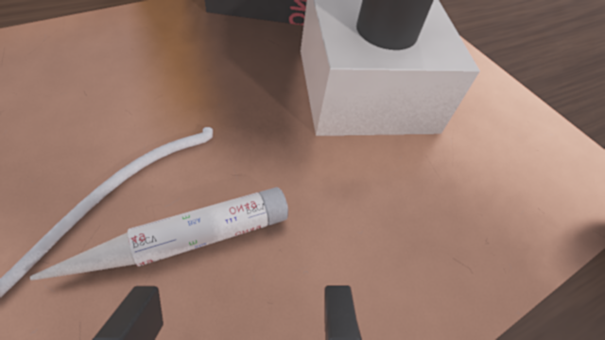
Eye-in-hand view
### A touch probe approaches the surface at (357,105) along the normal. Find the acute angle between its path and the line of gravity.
90°

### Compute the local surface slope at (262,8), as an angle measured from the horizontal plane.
90°

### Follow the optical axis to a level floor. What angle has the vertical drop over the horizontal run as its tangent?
54°

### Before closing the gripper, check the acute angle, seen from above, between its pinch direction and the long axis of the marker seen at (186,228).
23°

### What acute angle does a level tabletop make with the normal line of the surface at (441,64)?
89°

